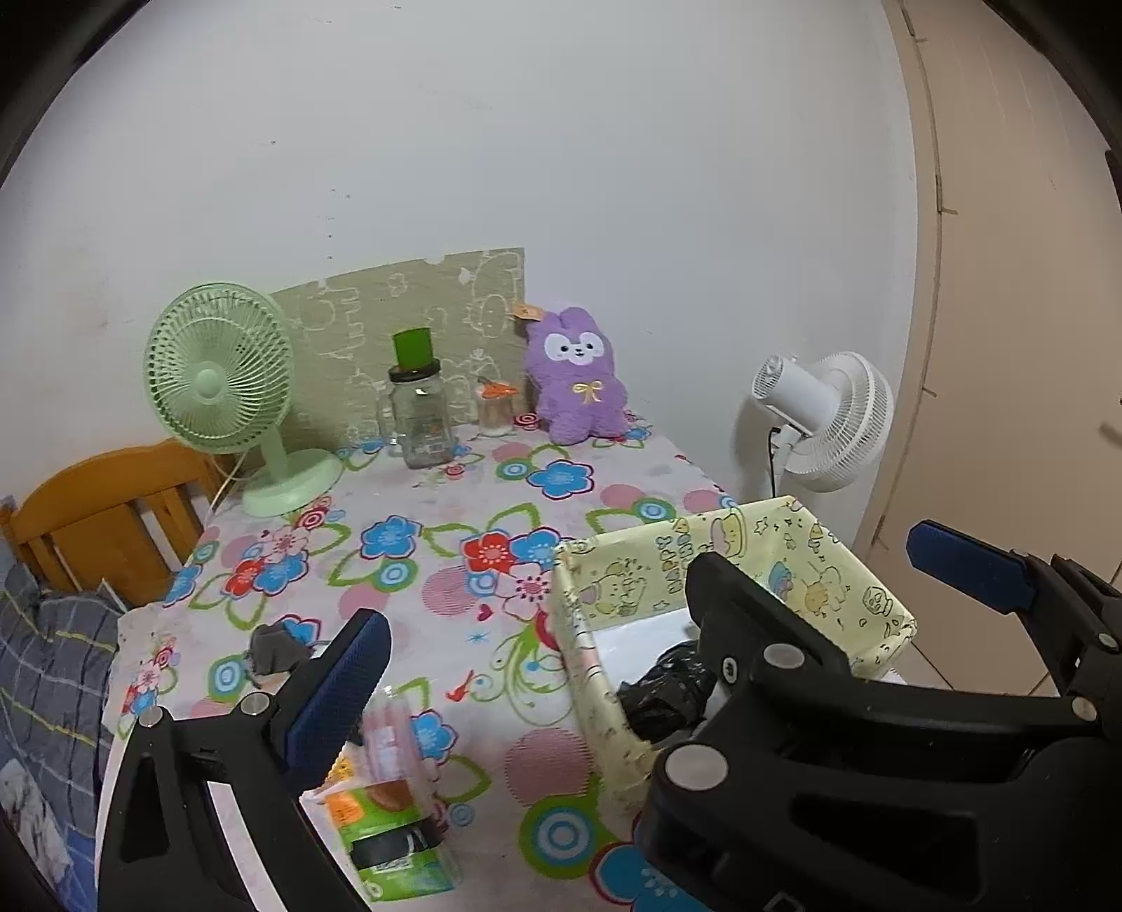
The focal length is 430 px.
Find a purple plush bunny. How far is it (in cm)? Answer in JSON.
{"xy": [570, 362], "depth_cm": 60.2}
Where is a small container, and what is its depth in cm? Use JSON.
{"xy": [422, 426], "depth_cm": 54.7}
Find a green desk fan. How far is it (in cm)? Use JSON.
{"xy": [219, 346], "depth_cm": 33.8}
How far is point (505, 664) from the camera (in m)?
0.309
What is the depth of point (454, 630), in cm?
33.8
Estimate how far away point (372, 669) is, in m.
0.096
